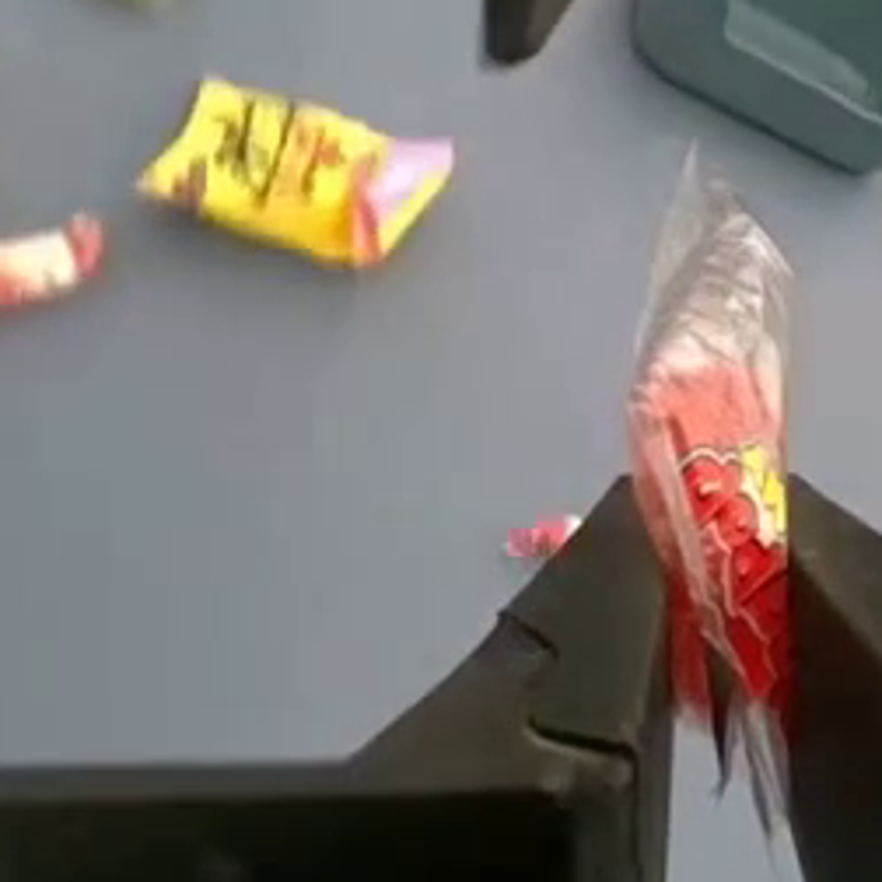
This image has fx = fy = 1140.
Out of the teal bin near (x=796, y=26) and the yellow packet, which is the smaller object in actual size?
the yellow packet

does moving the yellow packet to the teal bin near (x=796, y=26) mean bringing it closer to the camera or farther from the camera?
farther

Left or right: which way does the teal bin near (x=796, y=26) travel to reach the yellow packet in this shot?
left

